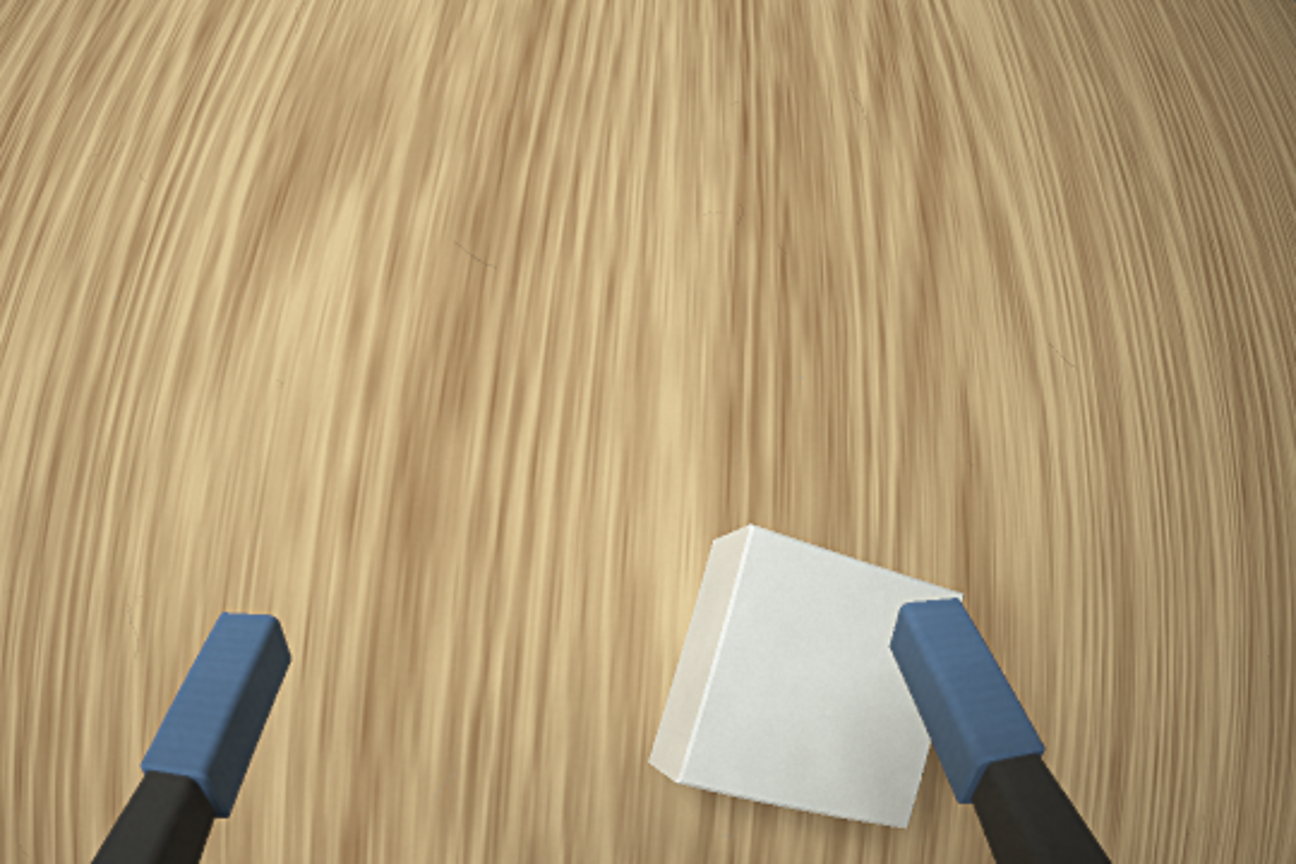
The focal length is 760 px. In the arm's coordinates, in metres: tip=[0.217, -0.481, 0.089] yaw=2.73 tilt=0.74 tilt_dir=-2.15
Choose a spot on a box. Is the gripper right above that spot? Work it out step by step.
Box: at (798, 682)
Going straight down, the gripper lands at: (540, 639)
Gap right in the image: about 0.057 m
Gap up in the image: about -0.012 m
Image right, in the arm's axes = (cos(yaw), sin(yaw)) = (cos(2.73), sin(2.73)) = (-0.916, 0.400)
Image up, in the arm's axes = (-sin(yaw), cos(yaw)) = (-0.400, -0.916)
Move = gap right * image right + gap up * image up = 0.057 * (-0.916, 0.400) + (-0.012) * (-0.400, -0.916) = (-0.047, 0.034) m
Goal = tip + move = (0.217, -0.481) + (-0.047, 0.034) = (0.170, -0.447) m
Distance to move = sqrt((-0.047)^2 + 0.034^2) = 0.058 m
Lined up (within 0.02 m)? 0.058 >= 0.02, so no
